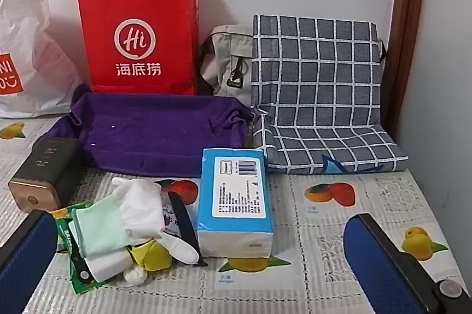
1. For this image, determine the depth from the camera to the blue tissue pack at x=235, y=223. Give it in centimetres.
37.6 cm.
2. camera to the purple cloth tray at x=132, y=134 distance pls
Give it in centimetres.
63.2 cm.
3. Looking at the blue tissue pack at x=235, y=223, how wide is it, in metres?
0.087 m.
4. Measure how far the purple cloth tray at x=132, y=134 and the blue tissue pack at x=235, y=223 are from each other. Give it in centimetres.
32.1 cm.
